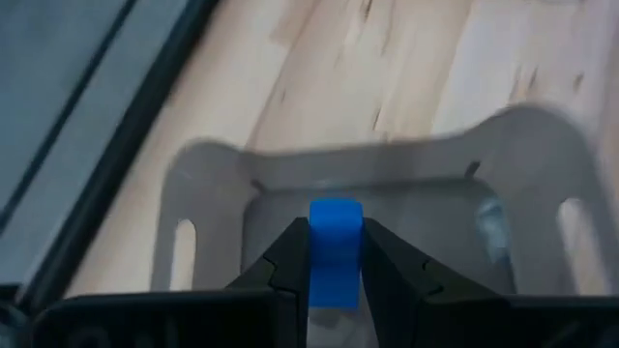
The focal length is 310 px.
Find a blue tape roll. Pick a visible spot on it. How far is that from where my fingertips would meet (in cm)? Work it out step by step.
Where the fingertips would meet: pixel (340, 231), depth ≈ 11.0 cm
Blue tape roll: pixel (336, 214), depth ≈ 10.0 cm
Forward = object depth - fingertip depth = 10.0 - 11.0 = -1.0 cm
Right of the fingertips ≈ -0.2 cm
Down from the fingertips ≈ -0.7 cm
Straight-line distance = sqrt(forward^2 + right^2 + down^2) = sqrt((-1.0)^2 + (-0.2)^2 + (-0.7)^2) = 1.2 cm
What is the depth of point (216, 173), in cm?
18.0
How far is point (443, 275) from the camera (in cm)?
6.7
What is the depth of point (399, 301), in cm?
7.5
